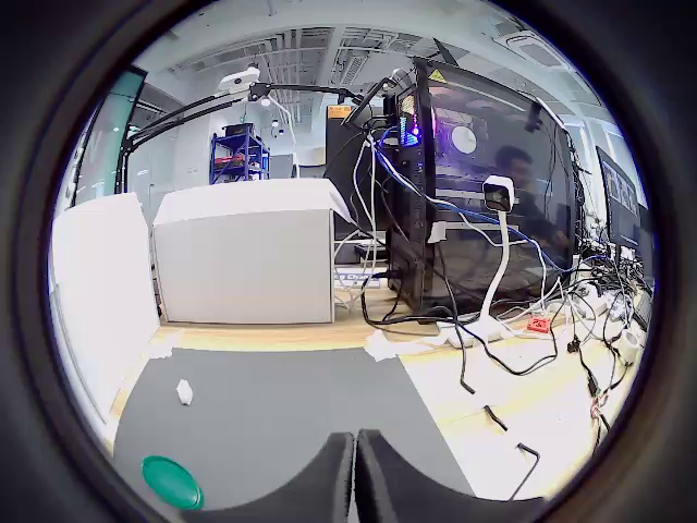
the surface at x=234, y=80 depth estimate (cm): 42.0
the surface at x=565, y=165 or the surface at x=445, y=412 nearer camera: surface at x=445, y=412
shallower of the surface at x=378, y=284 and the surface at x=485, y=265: surface at x=485, y=265
